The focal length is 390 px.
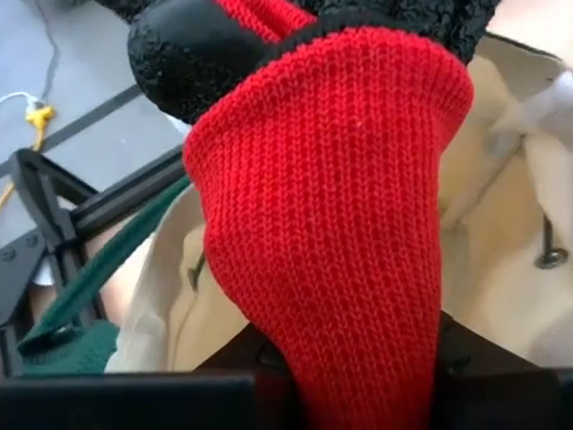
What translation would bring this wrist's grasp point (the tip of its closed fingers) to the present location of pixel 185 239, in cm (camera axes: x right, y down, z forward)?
(-4.9, -1.1, 3.0)

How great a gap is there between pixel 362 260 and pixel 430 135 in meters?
0.025

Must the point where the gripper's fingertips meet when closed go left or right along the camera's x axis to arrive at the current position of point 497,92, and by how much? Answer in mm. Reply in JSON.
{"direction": "right", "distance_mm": 60}

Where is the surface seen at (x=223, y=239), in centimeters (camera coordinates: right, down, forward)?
(-1.1, 0.4, 6.8)

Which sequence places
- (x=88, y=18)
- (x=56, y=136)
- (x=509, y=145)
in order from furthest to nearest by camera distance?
(x=88, y=18) > (x=56, y=136) > (x=509, y=145)

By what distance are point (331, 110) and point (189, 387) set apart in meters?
0.045

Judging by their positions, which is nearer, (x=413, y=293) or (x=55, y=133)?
(x=413, y=293)

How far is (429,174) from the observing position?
0.066 meters

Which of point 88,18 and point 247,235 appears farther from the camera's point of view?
point 88,18

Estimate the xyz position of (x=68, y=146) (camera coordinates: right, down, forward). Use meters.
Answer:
(-0.883, -0.278, 1.588)

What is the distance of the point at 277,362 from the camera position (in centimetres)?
6.1

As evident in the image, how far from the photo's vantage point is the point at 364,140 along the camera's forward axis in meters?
0.062

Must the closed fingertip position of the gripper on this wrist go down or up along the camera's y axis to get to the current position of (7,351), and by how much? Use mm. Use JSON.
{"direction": "down", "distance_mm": 75}

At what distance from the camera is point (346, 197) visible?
6.2 centimetres

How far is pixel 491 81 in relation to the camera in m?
0.131

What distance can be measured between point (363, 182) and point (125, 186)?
0.276m

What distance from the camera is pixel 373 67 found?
6.1 centimetres

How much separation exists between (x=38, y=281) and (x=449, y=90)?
1.025ft

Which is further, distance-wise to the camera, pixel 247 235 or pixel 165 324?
pixel 165 324

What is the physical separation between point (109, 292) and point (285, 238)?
10.47 inches

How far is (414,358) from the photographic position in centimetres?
6.4

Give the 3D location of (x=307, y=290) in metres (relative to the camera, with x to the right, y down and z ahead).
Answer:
(0.003, 0.013, 0.064)

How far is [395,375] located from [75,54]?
213.2cm

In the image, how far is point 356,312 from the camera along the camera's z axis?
0.206ft

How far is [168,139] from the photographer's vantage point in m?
1.475

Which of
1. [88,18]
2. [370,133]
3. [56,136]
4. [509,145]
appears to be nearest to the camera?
[370,133]

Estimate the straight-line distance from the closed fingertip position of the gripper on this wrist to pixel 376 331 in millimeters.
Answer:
46
